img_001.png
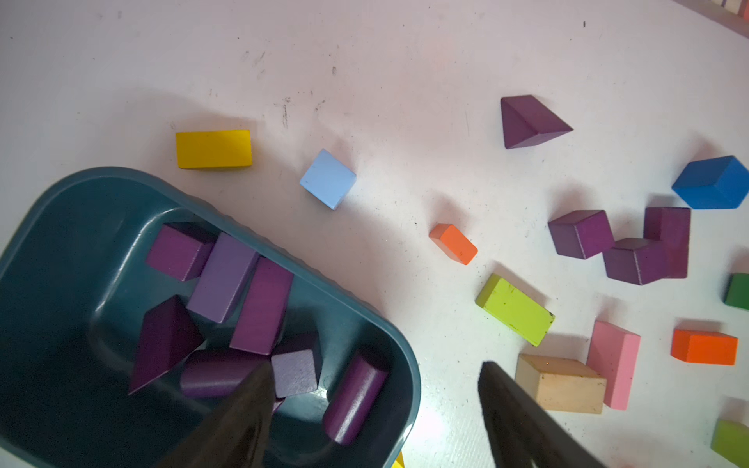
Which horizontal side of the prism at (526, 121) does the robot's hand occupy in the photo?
left
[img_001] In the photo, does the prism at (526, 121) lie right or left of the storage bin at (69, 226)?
right
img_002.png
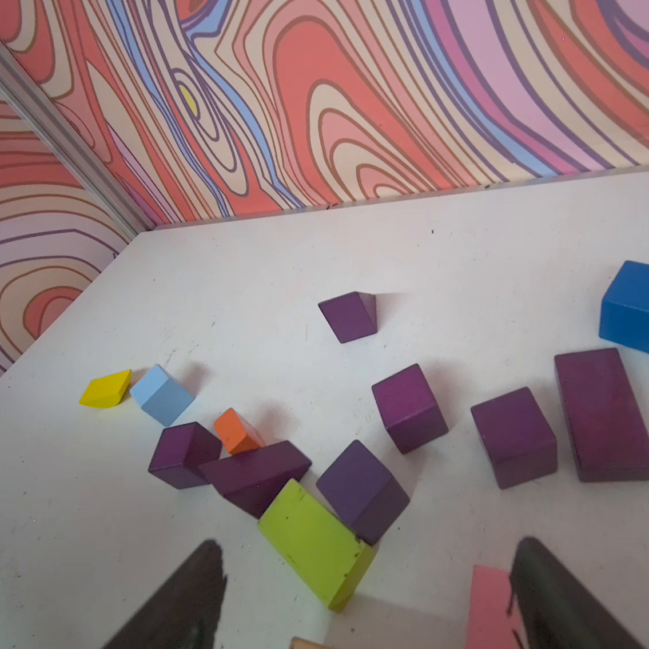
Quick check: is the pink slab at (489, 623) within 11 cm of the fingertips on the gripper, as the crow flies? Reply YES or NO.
YES
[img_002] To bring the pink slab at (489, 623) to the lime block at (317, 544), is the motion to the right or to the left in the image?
left
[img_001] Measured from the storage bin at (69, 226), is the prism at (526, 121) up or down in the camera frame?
up
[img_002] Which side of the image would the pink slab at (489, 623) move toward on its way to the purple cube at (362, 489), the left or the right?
left
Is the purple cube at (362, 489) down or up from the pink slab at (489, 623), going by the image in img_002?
up
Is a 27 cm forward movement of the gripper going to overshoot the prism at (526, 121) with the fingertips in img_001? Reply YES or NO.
YES
